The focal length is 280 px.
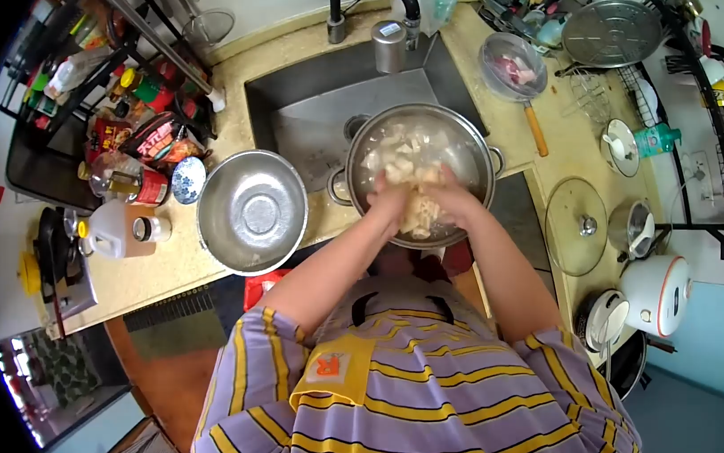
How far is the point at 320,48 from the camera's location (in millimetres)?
595

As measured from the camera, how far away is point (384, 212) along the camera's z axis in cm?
43.3

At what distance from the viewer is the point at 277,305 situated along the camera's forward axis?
0.335m

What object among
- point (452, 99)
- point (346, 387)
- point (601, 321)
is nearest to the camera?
point (346, 387)

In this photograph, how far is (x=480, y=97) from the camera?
606mm

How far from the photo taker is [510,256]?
0.357m

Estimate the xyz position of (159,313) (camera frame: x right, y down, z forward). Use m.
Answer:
(-1.368, 0.577, 1.397)

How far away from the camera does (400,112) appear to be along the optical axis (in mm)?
536

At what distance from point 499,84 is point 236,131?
657mm

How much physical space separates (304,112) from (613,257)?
1.113 meters

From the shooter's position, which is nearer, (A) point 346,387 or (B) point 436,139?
(A) point 346,387

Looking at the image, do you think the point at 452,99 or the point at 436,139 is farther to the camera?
the point at 452,99

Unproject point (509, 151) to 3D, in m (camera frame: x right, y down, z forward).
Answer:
(0.368, -0.191, 0.604)

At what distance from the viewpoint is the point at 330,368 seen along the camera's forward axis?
9.28 inches

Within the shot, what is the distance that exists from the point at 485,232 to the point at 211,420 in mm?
434

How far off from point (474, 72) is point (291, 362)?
744 mm

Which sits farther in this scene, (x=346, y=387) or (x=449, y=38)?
(x=449, y=38)

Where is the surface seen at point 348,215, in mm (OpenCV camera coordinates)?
(-30, -24, 599)

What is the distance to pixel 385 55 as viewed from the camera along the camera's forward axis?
0.395m

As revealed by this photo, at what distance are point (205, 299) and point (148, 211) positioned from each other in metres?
0.987

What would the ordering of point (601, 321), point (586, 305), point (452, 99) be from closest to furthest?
point (601, 321), point (586, 305), point (452, 99)

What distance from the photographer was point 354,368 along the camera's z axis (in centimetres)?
24.1

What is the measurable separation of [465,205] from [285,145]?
622mm
